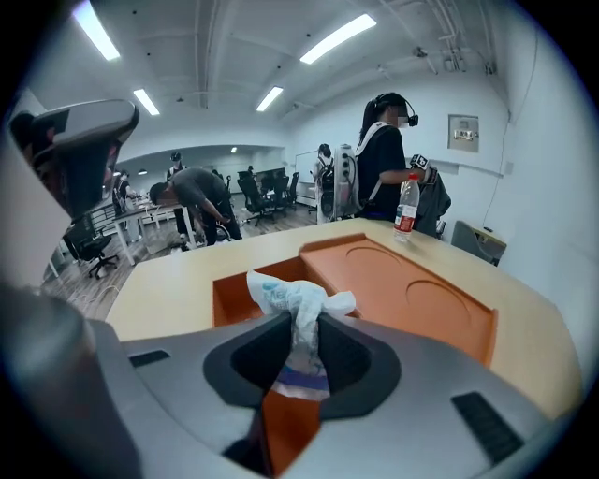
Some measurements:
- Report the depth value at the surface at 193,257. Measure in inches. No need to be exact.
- 13 in, roughly.
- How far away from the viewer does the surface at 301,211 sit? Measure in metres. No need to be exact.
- Around 4.09 m.
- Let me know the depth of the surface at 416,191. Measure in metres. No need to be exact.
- Close to 0.35 m.
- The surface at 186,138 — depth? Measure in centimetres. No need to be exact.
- Its depth is about 282 cm.
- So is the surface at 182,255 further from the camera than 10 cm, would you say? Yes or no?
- yes
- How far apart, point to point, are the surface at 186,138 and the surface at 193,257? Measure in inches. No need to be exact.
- approx 194 in
